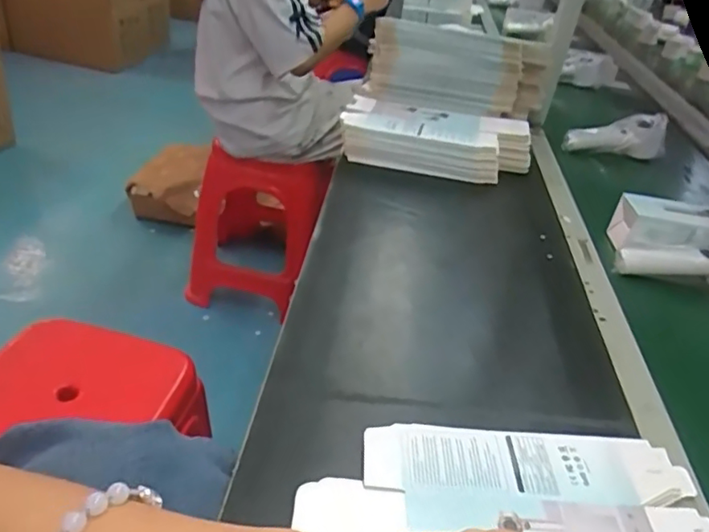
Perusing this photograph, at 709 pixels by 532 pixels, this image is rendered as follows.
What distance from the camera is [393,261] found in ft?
2.168

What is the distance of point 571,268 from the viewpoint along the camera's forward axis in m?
0.659

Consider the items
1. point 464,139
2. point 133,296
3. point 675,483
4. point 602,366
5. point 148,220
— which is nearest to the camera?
point 675,483

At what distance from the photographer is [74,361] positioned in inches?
33.16

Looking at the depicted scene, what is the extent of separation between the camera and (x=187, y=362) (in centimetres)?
84.7

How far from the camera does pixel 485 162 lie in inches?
31.70

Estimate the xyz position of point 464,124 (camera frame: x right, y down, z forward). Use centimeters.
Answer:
(16.1, -20.8, 85.7)

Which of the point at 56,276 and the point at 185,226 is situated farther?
the point at 185,226

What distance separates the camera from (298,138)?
129.9 centimetres

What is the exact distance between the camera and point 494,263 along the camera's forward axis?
26.74 inches

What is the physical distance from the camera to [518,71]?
2.777 ft

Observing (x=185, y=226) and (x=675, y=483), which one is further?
(x=185, y=226)

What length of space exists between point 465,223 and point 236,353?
90.5cm

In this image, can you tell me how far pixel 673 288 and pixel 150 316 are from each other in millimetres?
1240

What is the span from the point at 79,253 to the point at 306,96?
834mm

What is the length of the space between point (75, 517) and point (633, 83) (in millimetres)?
1362

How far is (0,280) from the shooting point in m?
1.530

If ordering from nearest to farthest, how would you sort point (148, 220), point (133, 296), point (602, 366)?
point (602, 366) < point (133, 296) < point (148, 220)

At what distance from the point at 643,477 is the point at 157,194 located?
5.358 feet

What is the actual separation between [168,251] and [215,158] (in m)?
0.406

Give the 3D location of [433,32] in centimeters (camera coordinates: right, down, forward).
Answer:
(11.6, -34.1, 85.5)

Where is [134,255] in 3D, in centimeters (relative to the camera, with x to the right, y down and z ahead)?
(-61.4, -2.8, 163.3)
